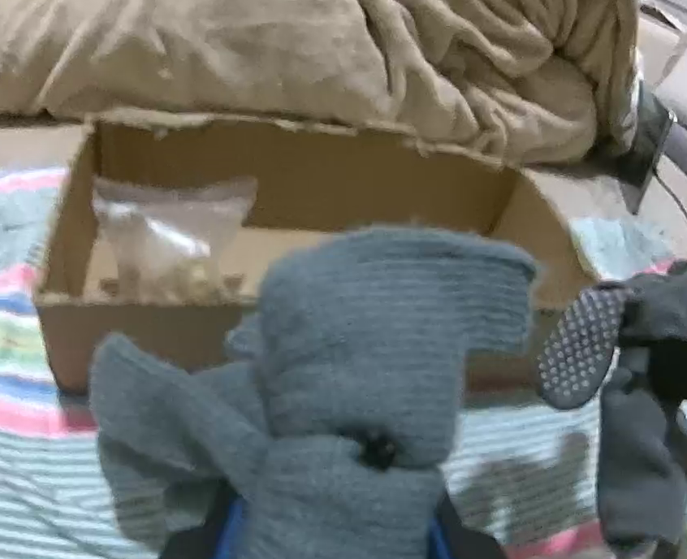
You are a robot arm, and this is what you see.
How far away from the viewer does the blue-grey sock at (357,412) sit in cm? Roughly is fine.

9 centimetres

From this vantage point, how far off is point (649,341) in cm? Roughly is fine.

14 centimetres

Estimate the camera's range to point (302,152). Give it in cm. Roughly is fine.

26 centimetres

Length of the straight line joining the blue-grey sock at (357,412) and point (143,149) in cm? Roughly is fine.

21 centimetres

